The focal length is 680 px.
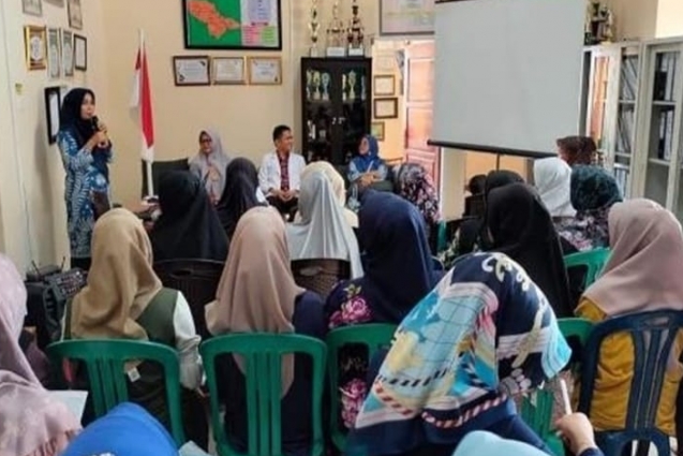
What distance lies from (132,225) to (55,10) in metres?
3.25

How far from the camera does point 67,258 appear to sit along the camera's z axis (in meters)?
4.76

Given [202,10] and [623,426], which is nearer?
[623,426]

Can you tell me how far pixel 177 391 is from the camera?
6.51 ft

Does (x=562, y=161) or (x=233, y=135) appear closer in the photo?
(x=562, y=161)

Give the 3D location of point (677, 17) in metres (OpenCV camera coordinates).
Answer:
(2.41, -1.51, 4.87)

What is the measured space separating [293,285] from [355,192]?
132 inches

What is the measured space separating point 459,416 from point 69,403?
42.1 inches

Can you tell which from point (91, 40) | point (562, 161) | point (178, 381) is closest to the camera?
point (178, 381)

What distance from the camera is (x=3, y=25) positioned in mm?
3603

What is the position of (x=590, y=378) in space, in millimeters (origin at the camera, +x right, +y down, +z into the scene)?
(794, 479, 2162)

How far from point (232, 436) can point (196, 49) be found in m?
5.00

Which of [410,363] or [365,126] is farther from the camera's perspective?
[365,126]

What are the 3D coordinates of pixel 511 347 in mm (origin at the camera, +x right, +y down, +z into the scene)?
(314, 219, 1249)

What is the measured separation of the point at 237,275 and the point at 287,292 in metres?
0.17

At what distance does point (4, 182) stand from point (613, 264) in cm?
297

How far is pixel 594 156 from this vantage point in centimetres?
494

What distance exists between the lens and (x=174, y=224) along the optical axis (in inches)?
122

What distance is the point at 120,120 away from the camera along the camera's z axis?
6.46 meters

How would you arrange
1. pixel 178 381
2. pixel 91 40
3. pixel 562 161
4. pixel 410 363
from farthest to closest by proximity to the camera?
1. pixel 91 40
2. pixel 562 161
3. pixel 178 381
4. pixel 410 363

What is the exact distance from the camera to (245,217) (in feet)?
7.64

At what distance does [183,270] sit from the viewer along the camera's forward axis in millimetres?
2763

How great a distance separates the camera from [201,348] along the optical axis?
77.8 inches
